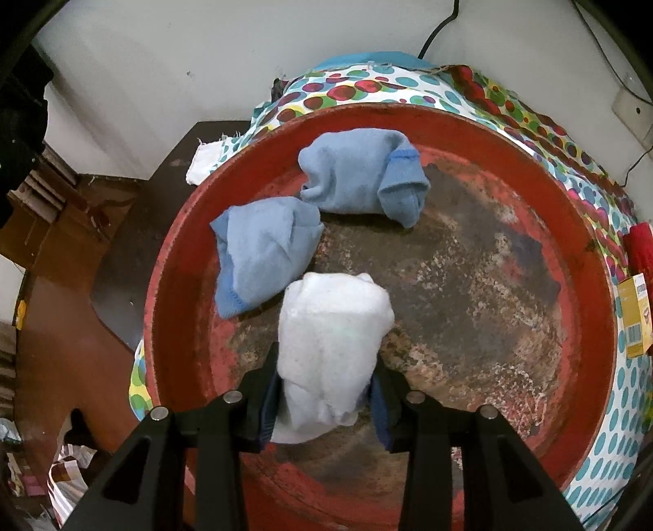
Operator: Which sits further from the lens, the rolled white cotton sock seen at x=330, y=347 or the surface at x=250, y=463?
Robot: the surface at x=250, y=463
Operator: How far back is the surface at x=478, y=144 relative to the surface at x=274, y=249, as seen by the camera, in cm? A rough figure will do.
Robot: 5 centimetres
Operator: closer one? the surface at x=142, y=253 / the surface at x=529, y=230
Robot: the surface at x=529, y=230
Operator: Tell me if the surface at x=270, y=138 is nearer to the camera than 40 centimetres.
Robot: yes
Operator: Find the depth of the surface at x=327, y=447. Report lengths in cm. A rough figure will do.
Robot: 12 centimetres
